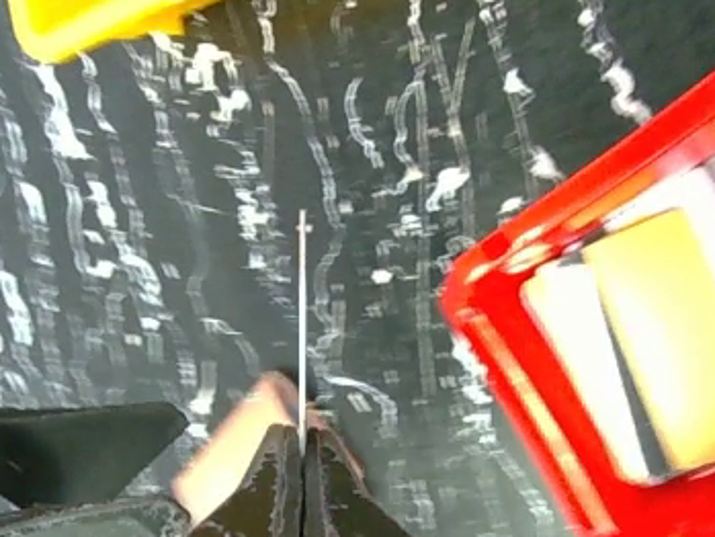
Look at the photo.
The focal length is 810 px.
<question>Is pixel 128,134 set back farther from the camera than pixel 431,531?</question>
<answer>Yes.</answer>
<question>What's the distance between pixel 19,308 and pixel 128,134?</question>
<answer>0.174 metres.</answer>
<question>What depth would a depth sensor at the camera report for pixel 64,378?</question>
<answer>0.533 metres.</answer>
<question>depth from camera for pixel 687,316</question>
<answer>0.275 metres.</answer>
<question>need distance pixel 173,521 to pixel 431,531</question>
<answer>0.169 metres.</answer>
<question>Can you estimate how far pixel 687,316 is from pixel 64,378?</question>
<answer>0.408 metres.</answer>
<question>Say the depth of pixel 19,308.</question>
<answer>0.551 metres.</answer>
